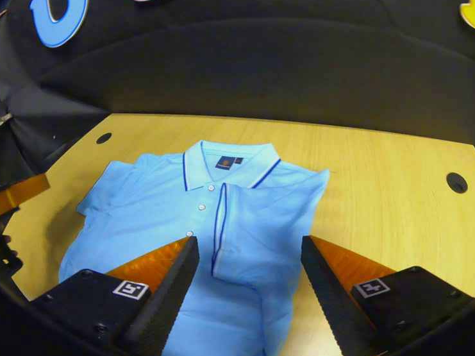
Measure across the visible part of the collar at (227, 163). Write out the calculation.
True size ≈ 16.9 cm
Edges: (183, 165), (279, 162)
Size in pixels = √((279 − 183)² + (165 − 162)²) = 96 px
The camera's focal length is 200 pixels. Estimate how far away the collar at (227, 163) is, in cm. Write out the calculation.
Distance = focal length × true size ÷ size in pixels = 200 × 16.9 ÷ 96 = 35.2 cm
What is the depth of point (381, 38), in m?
0.197
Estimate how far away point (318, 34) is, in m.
0.227
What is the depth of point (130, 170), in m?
0.359
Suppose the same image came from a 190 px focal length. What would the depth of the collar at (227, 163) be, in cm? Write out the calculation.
Distance = focal length × true size ÷ size in pixels = 190 × 16.9 ÷ 96 = 33.4 cm
